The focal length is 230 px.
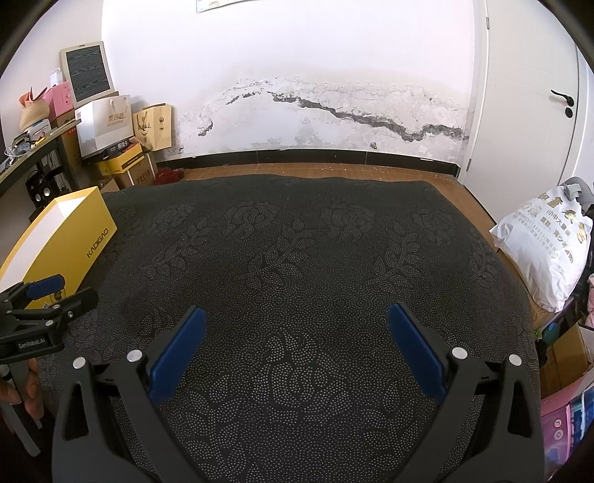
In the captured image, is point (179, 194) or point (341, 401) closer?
point (341, 401)

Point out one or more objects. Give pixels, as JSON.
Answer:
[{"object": "white printed bag", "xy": [546, 245]}, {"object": "white door", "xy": [535, 93]}]

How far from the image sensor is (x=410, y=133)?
4.489 ft

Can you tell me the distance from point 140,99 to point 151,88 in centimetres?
13.9

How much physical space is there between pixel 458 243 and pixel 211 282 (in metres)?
0.388

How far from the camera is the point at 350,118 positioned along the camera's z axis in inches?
53.47

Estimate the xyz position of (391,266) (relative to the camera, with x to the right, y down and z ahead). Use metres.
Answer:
(0.125, 0.031, 0.289)

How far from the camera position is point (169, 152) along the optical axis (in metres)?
1.540

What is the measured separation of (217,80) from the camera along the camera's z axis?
1.186 metres

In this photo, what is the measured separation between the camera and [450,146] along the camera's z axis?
1.369 meters

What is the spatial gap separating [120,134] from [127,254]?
1.467 m

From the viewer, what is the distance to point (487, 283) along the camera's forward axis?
9.95 inches

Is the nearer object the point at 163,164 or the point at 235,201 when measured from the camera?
the point at 235,201

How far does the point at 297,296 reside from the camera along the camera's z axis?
0.859 ft

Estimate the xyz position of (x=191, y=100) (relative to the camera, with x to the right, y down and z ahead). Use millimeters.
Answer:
(-763, -1023, 1264)

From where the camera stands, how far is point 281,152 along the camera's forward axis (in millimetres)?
1546

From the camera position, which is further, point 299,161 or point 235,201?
point 299,161

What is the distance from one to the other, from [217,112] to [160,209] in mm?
1297
